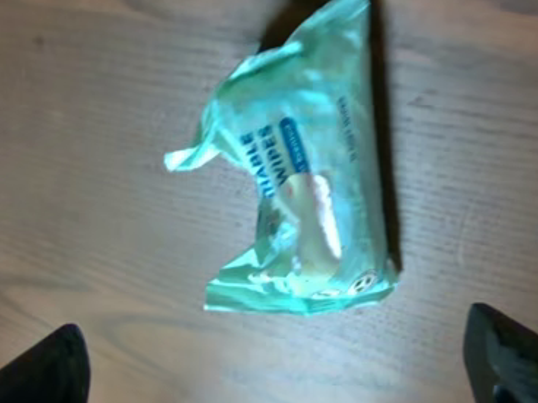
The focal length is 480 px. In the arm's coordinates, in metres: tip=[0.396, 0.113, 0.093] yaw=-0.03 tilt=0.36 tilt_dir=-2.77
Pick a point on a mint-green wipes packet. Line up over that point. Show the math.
Mint-green wipes packet: pixel (287, 117)
Going straight down, the gripper lands at: (334, 178)
Error right in the image ≈ -0.016 m
Error up in the image ≈ 0.019 m
Image right, in the arm's axes = (cos(yaw), sin(yaw)) = (cos(-0.03), sin(-0.03)) = (1.000, -0.030)
Image up, in the arm's axes = (-sin(yaw), cos(yaw)) = (0.030, 1.000)
Move = error right × image right + error up × image up = -0.016 × (1.000, -0.030) + 0.019 × (0.030, 1.000) = (-0.015, 0.019) m
New position = tip + move = (0.396, 0.113) + (-0.015, 0.019) = (0.381, 0.132) m
Length of the move = √((-0.015)² + 0.019²) = 0.024 m
Lined up already (within 0.02 m)? 0.024 ≥ 0.02, so no
